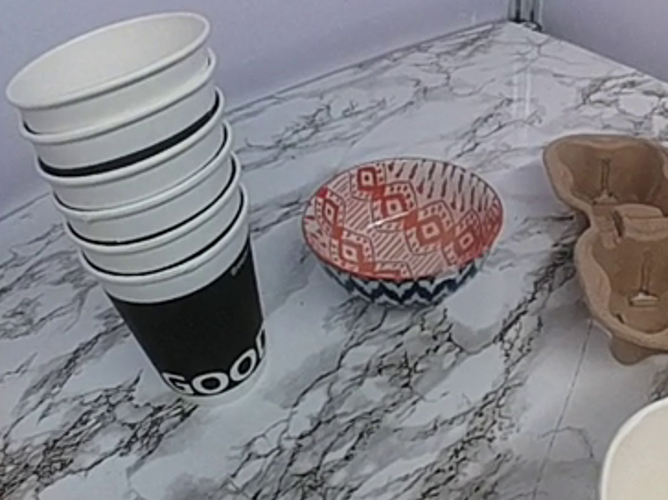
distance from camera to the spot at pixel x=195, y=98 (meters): 0.241
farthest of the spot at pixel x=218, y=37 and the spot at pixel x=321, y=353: spot at pixel x=218, y=37
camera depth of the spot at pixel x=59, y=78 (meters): 0.258
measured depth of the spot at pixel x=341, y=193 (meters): 0.402
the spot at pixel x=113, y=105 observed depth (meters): 0.219
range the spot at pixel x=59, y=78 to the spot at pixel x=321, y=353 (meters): 0.209
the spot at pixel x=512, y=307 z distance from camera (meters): 0.368
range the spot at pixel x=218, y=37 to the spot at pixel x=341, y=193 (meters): 0.305
